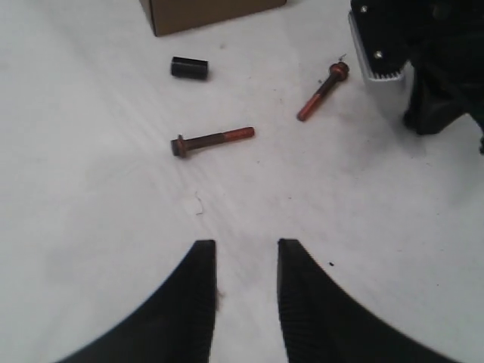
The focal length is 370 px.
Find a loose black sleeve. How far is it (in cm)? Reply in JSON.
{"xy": [190, 67], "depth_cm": 34.7}
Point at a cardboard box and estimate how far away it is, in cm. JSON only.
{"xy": [203, 14], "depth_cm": 37.8}
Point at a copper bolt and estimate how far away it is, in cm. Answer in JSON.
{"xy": [323, 92], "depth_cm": 35.3}
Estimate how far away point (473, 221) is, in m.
0.317
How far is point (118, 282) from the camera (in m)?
0.269
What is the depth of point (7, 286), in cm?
26.1
